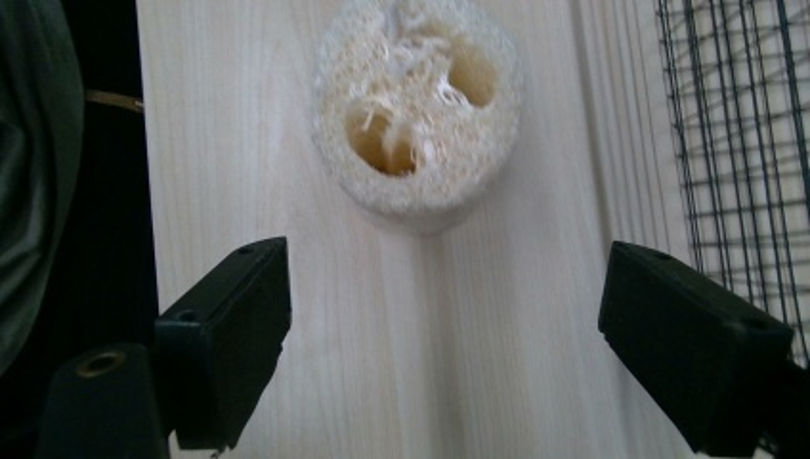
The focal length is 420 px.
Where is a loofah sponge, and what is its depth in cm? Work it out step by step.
Position in the image: (421, 77)
Edges: (314, 116), (518, 116)
Apparent span = 518 - 314 = 204 px
True span ≈ 5.7 cm
Distance from the camera = focal length × true span / apparent span = 420 × 5.7 / 204 = 11.7 cm
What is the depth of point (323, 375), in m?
0.189
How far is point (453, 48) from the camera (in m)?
0.111
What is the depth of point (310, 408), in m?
0.188
